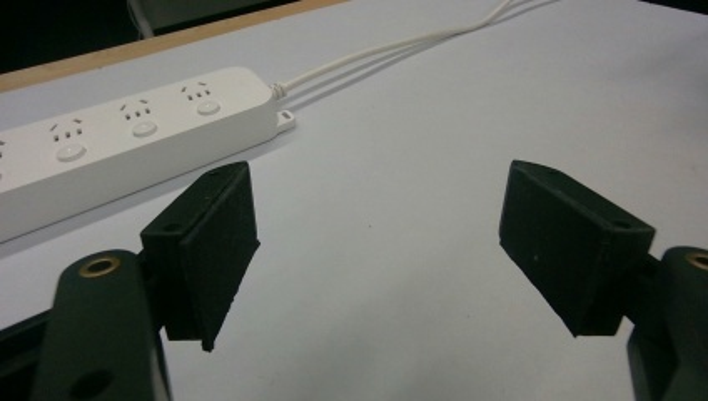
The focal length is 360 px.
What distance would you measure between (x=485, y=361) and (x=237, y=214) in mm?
125

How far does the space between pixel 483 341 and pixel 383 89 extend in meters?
0.227

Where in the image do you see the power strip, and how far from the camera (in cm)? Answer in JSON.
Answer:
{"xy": [126, 141], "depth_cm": 22.1}

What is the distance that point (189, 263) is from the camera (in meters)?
0.071

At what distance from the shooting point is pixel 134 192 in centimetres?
23.2

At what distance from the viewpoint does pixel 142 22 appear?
142.9 cm

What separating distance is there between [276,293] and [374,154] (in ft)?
0.401

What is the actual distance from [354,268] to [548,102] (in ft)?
0.756

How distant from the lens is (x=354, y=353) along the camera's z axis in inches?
6.25

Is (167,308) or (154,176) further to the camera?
(154,176)

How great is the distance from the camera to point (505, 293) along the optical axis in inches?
7.03

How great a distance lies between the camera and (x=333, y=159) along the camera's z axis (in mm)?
253

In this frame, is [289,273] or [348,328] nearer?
[348,328]

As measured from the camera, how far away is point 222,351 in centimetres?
16.0

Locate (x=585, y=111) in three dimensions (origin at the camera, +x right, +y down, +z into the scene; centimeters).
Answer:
(19.1, -7.2, 29.3)

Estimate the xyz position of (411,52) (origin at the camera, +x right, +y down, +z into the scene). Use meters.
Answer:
(0.061, -0.150, 0.368)

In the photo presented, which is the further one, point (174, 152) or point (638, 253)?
point (174, 152)

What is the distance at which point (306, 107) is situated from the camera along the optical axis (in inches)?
11.81
